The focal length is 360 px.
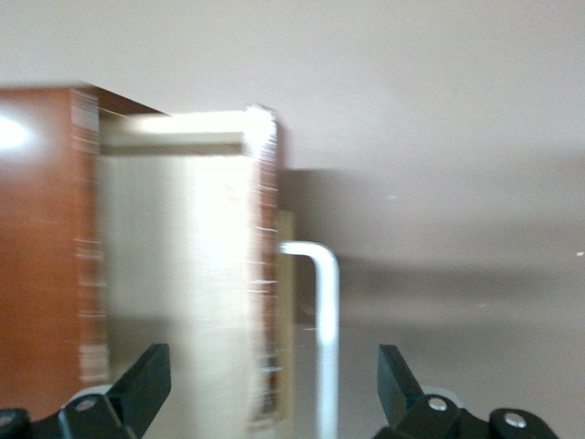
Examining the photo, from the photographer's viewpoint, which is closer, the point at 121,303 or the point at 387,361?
the point at 387,361

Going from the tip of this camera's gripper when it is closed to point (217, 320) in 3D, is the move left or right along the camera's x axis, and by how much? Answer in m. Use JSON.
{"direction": "left", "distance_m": 0.046}

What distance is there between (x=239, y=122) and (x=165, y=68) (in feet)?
0.742

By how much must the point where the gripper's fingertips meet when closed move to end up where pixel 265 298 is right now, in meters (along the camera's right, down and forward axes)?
(-0.009, -0.014, 0.065)

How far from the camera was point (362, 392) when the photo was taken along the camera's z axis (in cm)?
38.6

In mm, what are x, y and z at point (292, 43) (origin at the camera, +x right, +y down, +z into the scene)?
(-2, -186, 365)

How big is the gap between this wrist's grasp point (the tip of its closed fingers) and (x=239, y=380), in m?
0.110

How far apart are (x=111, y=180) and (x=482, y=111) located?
1.078 ft

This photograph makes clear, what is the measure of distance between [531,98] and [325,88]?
0.195 m

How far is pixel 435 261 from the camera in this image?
1.179 feet

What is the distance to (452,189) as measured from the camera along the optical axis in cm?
35.1

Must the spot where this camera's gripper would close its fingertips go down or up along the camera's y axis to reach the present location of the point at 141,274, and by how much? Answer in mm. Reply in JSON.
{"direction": "up", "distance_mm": 28}

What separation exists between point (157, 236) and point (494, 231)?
30.9cm

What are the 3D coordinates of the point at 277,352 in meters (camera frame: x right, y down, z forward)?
(-0.013, 0.090, 0.248)

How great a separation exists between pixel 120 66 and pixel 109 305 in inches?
11.93

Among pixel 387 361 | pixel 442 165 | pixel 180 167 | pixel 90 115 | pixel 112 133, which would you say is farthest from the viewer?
pixel 442 165

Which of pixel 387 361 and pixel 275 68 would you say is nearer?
pixel 387 361

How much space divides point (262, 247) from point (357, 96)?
21.4cm

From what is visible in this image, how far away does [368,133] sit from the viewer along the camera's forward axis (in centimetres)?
36.0

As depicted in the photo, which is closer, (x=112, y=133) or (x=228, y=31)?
(x=112, y=133)

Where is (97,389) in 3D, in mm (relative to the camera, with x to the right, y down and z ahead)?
(-111, 93, 196)

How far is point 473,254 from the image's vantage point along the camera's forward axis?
13.88 inches

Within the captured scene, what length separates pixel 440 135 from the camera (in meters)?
0.348

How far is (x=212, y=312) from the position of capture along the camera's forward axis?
256mm

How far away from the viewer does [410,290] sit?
367 mm

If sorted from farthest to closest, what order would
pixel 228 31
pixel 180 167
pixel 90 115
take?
pixel 228 31
pixel 180 167
pixel 90 115

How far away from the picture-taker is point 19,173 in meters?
0.191
